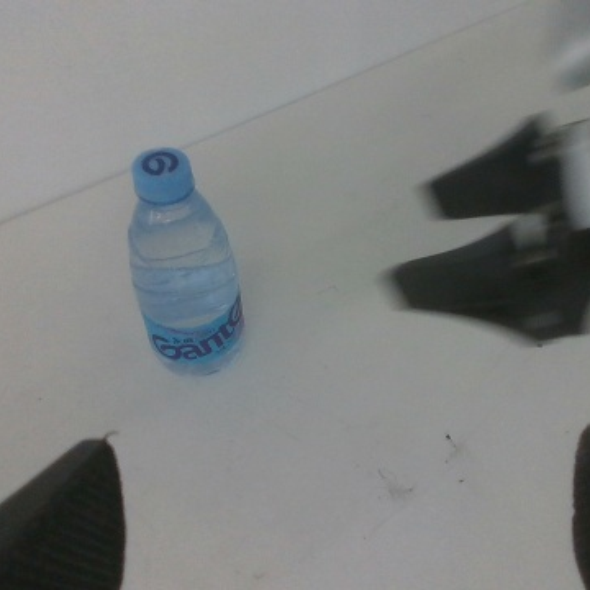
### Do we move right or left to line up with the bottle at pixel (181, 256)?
left

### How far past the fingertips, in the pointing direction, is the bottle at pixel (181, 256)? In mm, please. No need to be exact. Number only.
307

